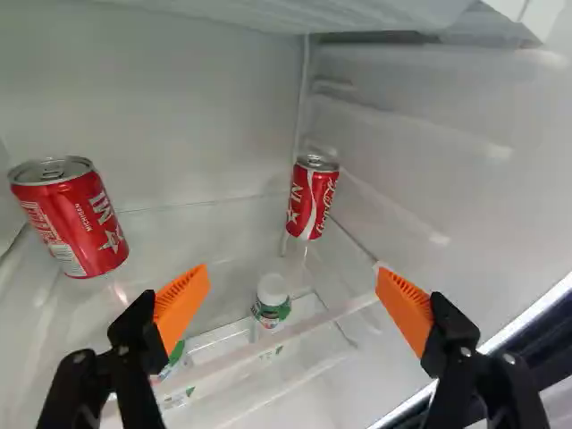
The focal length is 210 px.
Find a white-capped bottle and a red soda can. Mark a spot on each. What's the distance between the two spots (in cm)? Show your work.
White-capped bottle: at (272, 301), depth ≈ 25.6 cm
Red soda can: at (311, 198), depth ≈ 25.4 cm
Gap in the image plane ≈ 13.2 cm
Depth gap = 25.6 - 25.4 = 0.2 cm
Total distance = sqrt(gap in the image plane^2 + depth gap^2) = sqrt(13.2^2 + 0.2^2) = 13.2 cm
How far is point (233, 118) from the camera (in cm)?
30.4
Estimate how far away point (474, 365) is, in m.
0.10
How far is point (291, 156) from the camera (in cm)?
37.7
